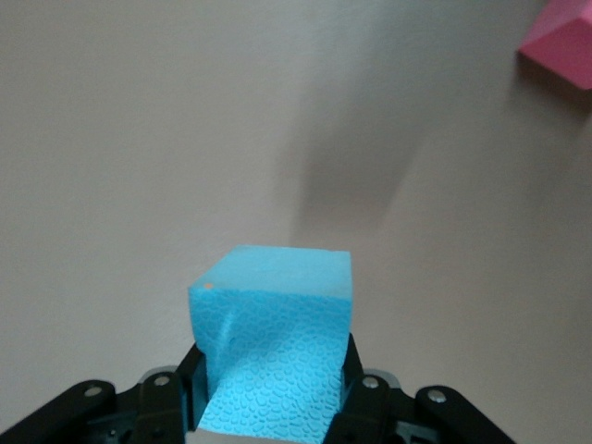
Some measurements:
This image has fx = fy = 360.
[request] Distance, the light blue block at (274, 344) to the spot at pixel (229, 344) (centimetres)? Just the number.
[reply] 1.6
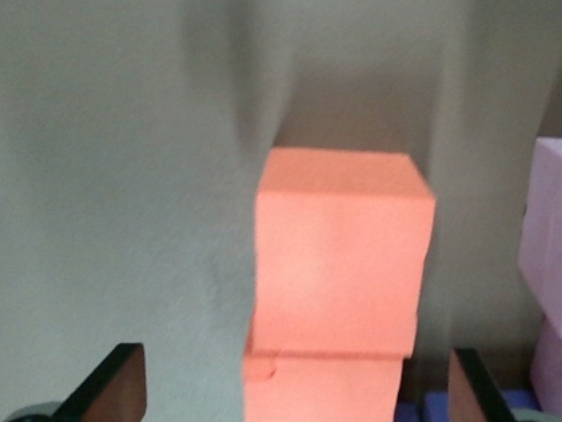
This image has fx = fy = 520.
[request] Distance, the spot at pixel (278, 299) to the spot at pixel (202, 40) (centimetres)? Just the number.
[reply] 10.8
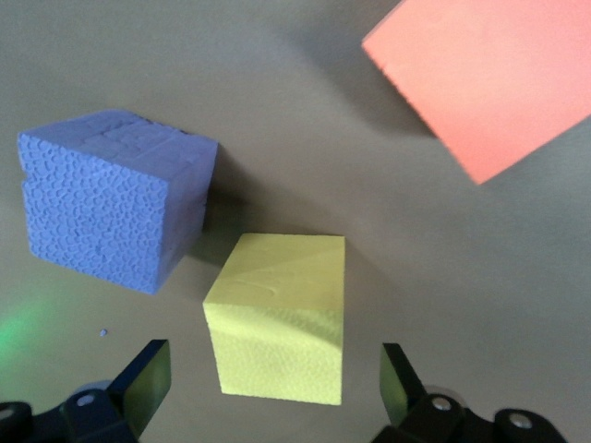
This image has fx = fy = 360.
[request] Distance, the spot at pixel (401, 212) to the yellow foam cube at (280, 317) (centimetres)? Just the number.
[reply] 8.6
